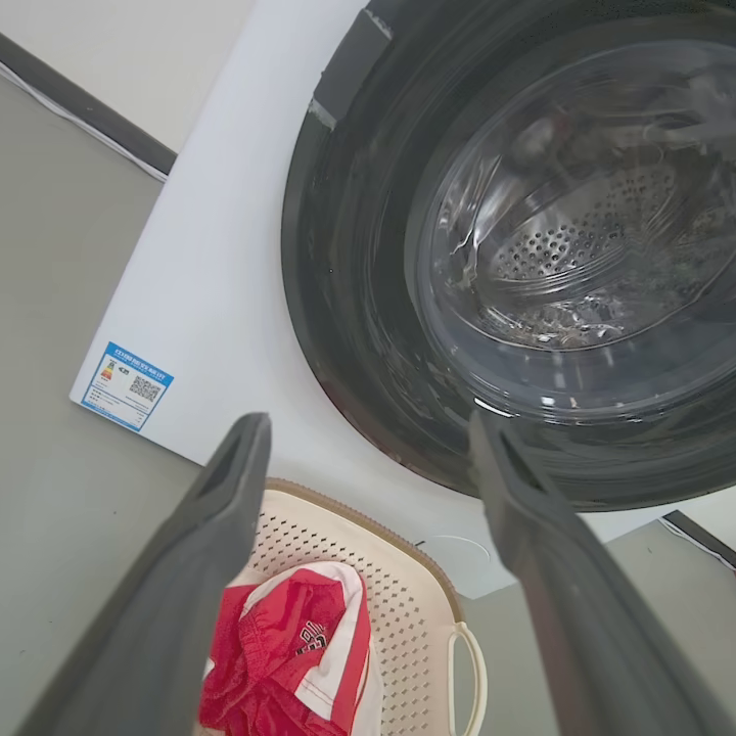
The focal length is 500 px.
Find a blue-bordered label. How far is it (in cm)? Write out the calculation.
Position in the image: (127, 386)
Endpoints: (96, 372), (156, 403)
Apparent span = √((156 - 96)² + (403 - 372)²) = 68 px
Physical span ≈ 6.7 cm
Depth = focal length × physical span / apparent span = 500 × 6.7 / 68 = 49.3 cm
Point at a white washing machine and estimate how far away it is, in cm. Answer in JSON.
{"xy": [622, 223], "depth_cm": 39.5}
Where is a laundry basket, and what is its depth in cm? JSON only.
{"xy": [313, 530], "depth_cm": 53.0}
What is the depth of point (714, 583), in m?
1.268
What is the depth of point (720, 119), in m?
0.317
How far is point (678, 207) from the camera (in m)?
0.376
